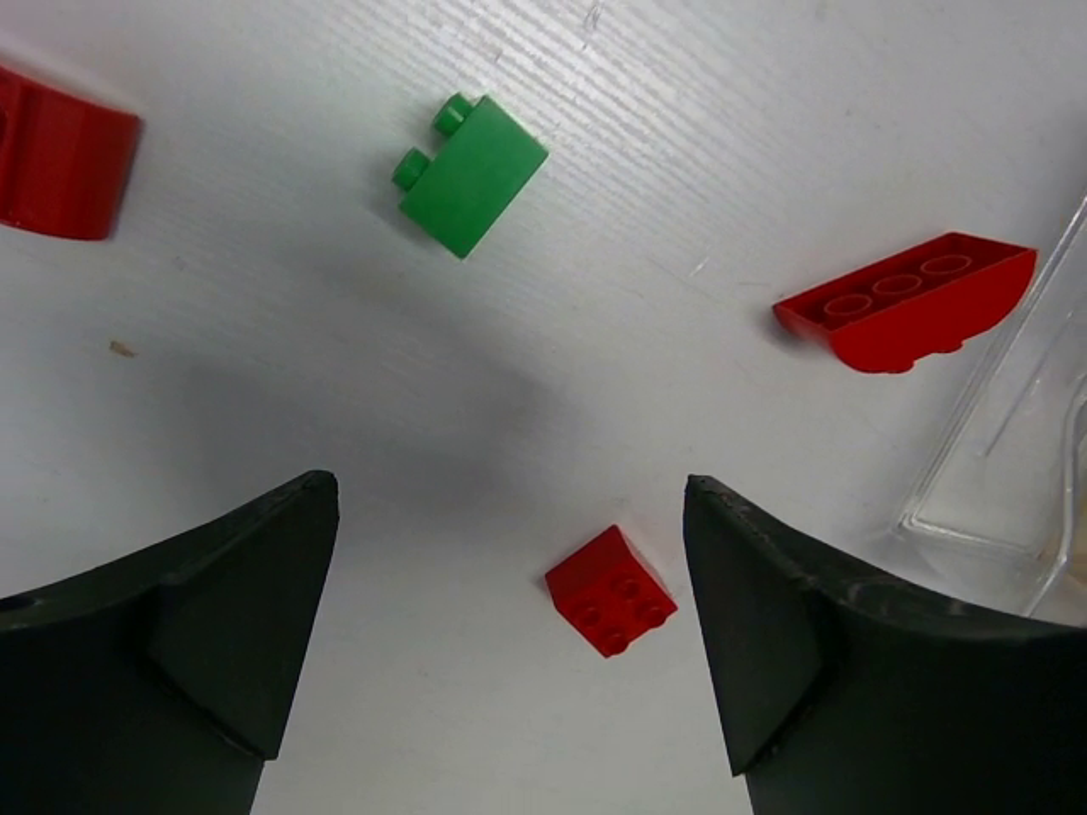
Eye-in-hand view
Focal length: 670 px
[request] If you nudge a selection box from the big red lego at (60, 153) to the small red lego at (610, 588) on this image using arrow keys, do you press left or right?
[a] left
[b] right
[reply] [b]
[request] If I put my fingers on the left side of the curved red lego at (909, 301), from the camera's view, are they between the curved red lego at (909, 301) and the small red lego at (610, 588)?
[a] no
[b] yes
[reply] [b]
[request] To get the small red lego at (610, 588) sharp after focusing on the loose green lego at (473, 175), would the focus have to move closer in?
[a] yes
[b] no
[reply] [b]
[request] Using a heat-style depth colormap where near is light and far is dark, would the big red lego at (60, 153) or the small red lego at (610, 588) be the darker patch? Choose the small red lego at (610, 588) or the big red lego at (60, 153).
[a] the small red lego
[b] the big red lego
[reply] [a]
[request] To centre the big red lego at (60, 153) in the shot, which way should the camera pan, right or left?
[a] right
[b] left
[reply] [b]
